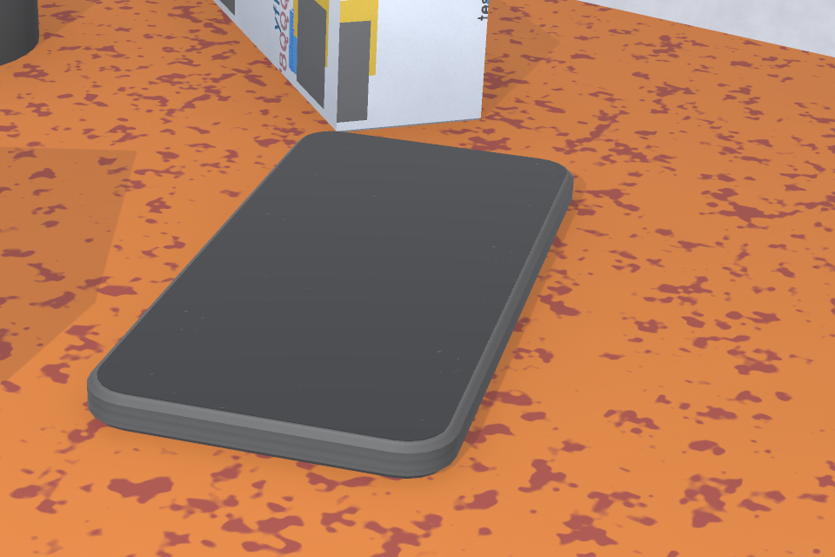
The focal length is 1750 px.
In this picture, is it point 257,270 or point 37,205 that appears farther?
point 37,205

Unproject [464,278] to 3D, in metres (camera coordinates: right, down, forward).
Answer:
(0.011, 0.000, 0.396)

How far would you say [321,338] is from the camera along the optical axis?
14.42 inches

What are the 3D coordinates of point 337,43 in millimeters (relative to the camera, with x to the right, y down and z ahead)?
(-22, -66, 488)

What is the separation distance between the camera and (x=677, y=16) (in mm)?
3111

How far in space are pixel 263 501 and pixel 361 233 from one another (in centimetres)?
10.7

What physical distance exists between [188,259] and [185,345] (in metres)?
0.06

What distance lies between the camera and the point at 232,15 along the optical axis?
1.920ft

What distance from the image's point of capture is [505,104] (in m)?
0.53

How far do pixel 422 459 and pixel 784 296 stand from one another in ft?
0.41

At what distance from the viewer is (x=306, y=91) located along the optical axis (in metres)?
0.52

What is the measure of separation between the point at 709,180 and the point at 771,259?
5.1 centimetres

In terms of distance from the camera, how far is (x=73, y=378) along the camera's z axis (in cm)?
36.3

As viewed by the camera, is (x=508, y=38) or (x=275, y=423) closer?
(x=275, y=423)

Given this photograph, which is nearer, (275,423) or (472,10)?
(275,423)

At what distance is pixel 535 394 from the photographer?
14.40 inches

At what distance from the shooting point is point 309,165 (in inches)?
17.83

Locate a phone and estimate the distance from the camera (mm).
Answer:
(344, 307), 380 mm
